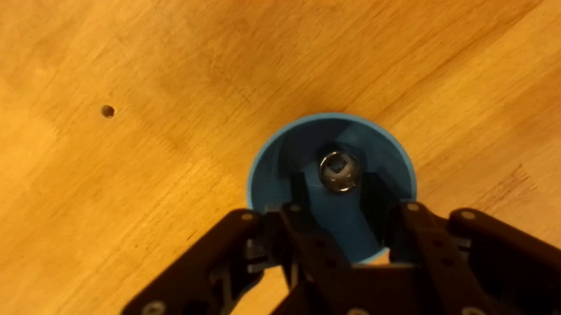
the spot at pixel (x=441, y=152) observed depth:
0.224 m
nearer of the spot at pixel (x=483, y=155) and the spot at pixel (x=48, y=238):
the spot at pixel (x=483, y=155)
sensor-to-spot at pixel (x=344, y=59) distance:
0.212 m
